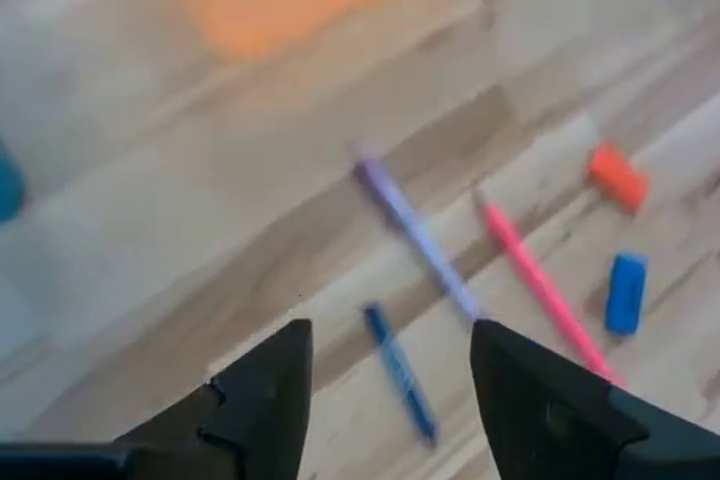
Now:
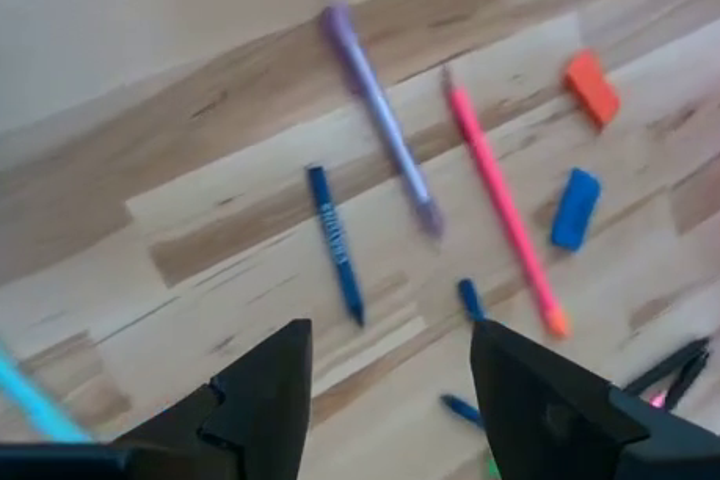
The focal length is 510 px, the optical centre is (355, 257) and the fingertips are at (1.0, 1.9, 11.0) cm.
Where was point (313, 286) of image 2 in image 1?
[383, 415]
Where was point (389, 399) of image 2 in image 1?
out of view
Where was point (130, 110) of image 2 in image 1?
[203, 287]
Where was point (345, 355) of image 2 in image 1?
[424, 474]
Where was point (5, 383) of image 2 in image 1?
out of view
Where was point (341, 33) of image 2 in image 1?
[375, 181]
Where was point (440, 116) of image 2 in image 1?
[476, 234]
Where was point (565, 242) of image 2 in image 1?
[621, 325]
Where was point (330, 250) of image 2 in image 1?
[394, 379]
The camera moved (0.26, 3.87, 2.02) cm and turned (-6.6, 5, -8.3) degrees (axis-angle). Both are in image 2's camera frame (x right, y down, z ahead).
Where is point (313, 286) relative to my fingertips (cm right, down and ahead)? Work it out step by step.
In image 1: (383, 415)
Lens distortion: small
Without the rotation = (383, 415) rotated by (6.6, -5, 8.3) degrees = (320, 352)
Shift in y = 352 − 286 = 66 px
Pixels from centre = 352 − 257 = 95 px
Depth = (focal length × move down − pixels from centre × move ahead) ÷ shift = (510 × 3.87 − 95 × 2.02) ÷ 66 = (1973.7 − 191.9) ÷ 66 = 1781.8 ÷ 66 = 27.0 cm
Right of the camera = (x − centre x) × depth ÷ focal length = (313 − 355) × 27.0 ÷ 510 = -2.2 cm
Down from the camera = (y − centre y) × depth ÷ focal length = (286 − 257) × 27.0 ÷ 510 = 1.5 cm
From the fingertips = (right, down, depth) − fingertips = (-2.2, 1.5, 27.0) − (1.0, 1.9, 11.0) = (-3.2, -0.4, 16.0) cm
Between the fingers? no
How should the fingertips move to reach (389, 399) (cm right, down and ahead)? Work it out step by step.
In image 1: out of view, so can't triangulate
Depth ≈ 29.6 cm
Right of the camera = (x − centre x) × depth ÷ focal length = (389 − 355) × 29.6 ÷ 510 = 2.0 cm
Down from the camera = (y − centre y) × depth ÷ focal length = (399 − 257) × 29.6 ÷ 510 = 8.2 cm
From the fingertips = (right, down, depth) − fingertips = (2.0, 8.2, 29.6) − (1.0, 1.9, 11.0) = (1.0, 6.3, 18.6) cm
Between the fingers? no
